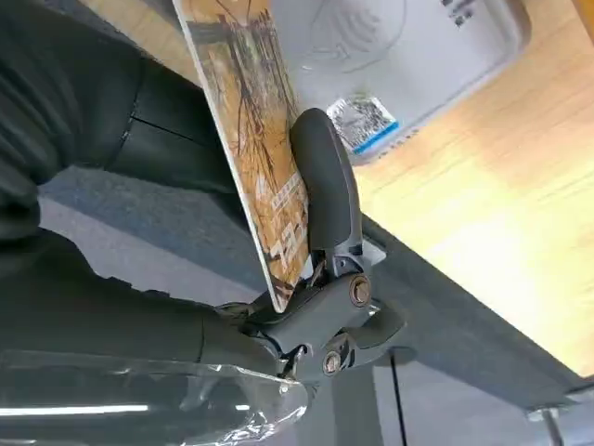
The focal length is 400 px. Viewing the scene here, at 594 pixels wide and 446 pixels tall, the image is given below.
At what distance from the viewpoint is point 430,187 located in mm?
218

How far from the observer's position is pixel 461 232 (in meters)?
0.248

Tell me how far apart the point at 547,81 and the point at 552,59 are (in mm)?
11

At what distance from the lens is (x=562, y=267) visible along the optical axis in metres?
0.278

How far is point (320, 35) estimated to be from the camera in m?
0.129

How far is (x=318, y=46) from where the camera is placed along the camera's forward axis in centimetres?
13.2

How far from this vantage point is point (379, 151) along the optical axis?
0.534ft

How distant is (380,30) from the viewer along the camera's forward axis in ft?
0.419

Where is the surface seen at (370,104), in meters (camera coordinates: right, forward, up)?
(0.027, 0.148, 0.044)

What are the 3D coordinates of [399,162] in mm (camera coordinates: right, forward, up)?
(53, 205, 31)

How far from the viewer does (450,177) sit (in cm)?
21.3

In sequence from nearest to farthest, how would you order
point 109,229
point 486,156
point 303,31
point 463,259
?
1. point 303,31
2. point 486,156
3. point 463,259
4. point 109,229

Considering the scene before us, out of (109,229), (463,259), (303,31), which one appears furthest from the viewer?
(109,229)

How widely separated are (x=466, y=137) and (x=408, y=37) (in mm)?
81

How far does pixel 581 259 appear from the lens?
0.272 meters

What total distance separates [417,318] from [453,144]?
1902 mm

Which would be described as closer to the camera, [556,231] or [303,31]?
[303,31]

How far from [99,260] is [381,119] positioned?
177.9 centimetres

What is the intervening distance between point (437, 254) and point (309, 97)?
163mm

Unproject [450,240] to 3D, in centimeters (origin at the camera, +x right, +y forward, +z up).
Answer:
(9.9, 25.4, -1.1)

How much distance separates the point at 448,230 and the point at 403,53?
0.142 metres

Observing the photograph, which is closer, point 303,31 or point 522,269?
point 303,31

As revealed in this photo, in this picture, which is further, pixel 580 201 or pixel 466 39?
pixel 580 201
